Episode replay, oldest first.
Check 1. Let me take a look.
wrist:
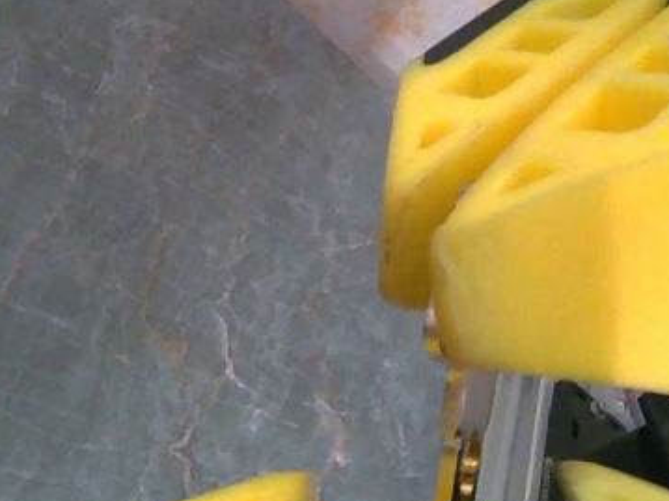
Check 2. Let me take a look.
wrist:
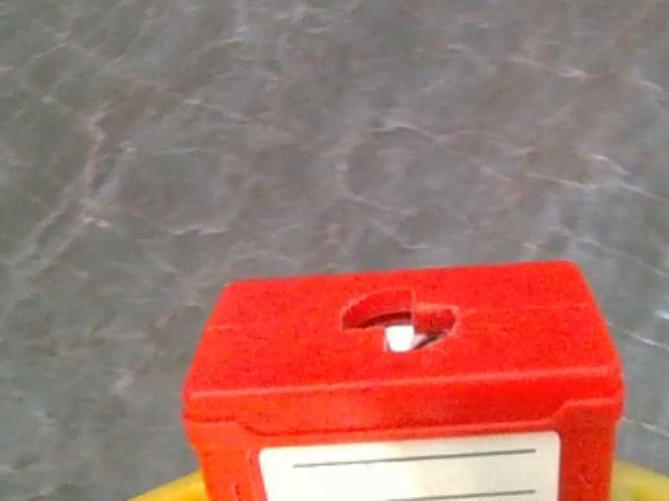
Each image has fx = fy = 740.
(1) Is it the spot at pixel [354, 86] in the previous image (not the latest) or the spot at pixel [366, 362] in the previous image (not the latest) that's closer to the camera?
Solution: That's the spot at pixel [366, 362] in the previous image (not the latest).
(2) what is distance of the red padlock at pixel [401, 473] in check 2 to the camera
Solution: 6.6 cm, roughly.
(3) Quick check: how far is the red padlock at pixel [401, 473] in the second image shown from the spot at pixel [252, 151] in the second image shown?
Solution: Close to 12.3 cm.
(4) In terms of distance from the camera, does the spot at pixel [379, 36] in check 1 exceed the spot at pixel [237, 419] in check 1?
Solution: yes
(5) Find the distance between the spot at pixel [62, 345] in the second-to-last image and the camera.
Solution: It's about 29.9 cm away.
